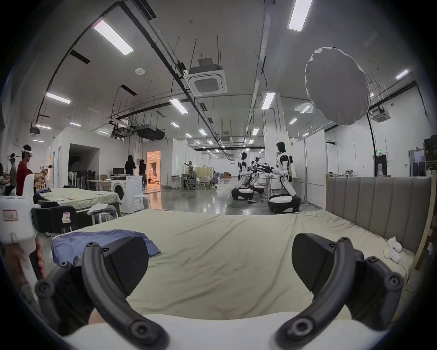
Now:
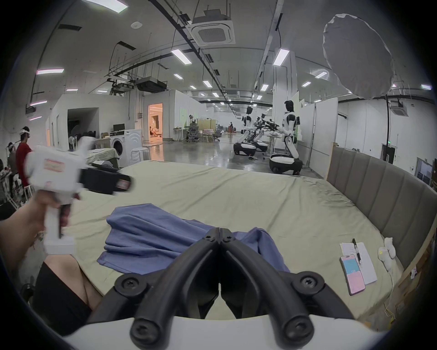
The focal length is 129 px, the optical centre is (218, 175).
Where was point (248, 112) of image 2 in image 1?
[243, 158]
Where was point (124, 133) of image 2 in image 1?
[126, 179]
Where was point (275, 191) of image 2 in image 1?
[280, 230]
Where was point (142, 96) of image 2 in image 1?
[141, 142]
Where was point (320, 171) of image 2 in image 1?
[318, 203]
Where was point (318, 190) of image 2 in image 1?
[319, 221]
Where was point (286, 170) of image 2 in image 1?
[285, 209]
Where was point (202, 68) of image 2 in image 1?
[198, 117]
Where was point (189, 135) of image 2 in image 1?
[187, 182]
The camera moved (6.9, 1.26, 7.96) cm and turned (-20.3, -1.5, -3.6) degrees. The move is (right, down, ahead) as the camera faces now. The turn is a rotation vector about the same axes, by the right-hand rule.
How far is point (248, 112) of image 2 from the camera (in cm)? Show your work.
In image 1: (243, 158)
Lens distortion: too large to triangulate
Depth ≈ 372.9 cm
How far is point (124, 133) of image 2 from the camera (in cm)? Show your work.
In image 1: (126, 179)
Lens distortion: too large to triangulate
Depth ≈ 214.6 cm
